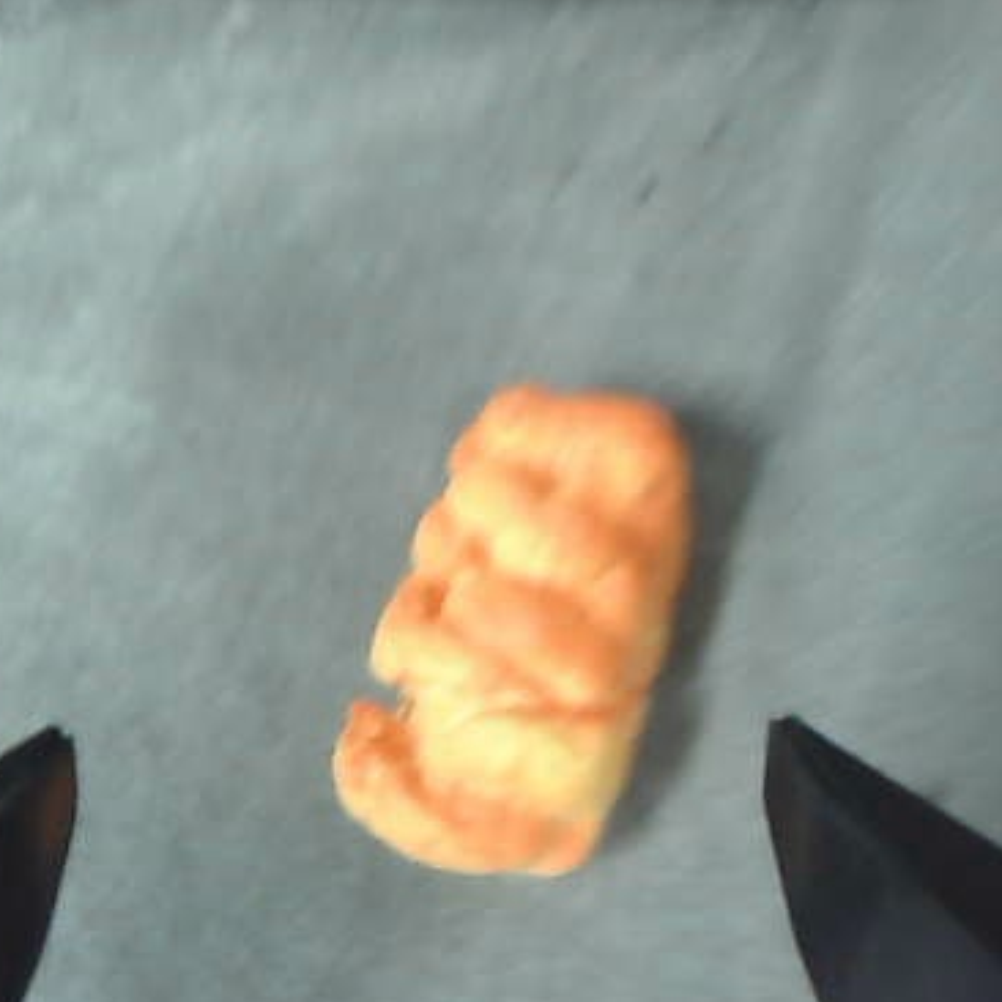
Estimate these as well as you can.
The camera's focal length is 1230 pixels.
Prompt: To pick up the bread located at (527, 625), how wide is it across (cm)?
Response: I'd say 5.9cm.

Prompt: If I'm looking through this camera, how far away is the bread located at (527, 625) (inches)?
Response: The bread located at (527, 625) sits about 9.9in away.

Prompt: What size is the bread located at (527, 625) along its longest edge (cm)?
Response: 10.8cm or so.

